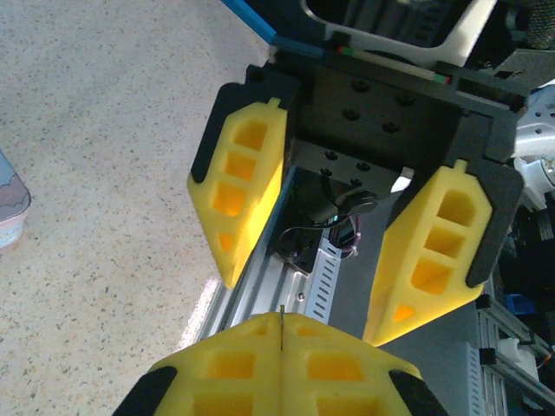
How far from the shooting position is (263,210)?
0.418 ft

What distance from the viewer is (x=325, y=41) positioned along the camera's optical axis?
0.426ft

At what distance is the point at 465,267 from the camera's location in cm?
10.4

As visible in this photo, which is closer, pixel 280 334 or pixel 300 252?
pixel 280 334

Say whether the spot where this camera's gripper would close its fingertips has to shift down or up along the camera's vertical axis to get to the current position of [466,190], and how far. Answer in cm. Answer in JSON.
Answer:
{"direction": "up", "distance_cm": 4.0}

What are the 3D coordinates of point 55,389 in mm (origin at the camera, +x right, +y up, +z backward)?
(-170, -140, -257)

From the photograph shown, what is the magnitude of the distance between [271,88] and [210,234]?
55mm

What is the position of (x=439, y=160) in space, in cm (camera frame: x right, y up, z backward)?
(5.5, 1.6, -11.4)

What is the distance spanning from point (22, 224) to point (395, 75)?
0.941ft

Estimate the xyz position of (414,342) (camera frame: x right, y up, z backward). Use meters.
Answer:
(0.219, -0.216, -0.534)

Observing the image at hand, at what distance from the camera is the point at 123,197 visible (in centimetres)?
34.1

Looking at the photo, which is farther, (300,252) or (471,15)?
(300,252)

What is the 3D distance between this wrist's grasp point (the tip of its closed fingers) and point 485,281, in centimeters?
6.5

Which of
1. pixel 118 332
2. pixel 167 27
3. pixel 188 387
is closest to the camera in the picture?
pixel 188 387

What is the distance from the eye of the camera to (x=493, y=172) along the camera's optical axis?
0.350 ft

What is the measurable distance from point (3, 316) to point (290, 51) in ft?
0.937

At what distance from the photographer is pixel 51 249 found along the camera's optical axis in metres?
0.288

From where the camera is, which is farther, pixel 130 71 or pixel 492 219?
pixel 130 71

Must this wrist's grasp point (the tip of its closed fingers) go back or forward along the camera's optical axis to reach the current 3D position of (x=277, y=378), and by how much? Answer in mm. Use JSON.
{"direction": "back", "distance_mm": 33}

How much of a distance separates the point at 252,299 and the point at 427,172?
302mm

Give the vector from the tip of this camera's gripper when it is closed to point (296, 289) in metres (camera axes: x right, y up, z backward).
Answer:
(0.023, -0.071, -0.336)

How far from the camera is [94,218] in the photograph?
317 mm

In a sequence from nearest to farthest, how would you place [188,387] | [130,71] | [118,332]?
[188,387] < [118,332] < [130,71]

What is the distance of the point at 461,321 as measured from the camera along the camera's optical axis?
63.9 cm

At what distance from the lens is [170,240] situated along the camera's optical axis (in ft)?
1.162

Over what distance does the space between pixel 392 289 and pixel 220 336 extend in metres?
0.058

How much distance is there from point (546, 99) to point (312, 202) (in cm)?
27.4
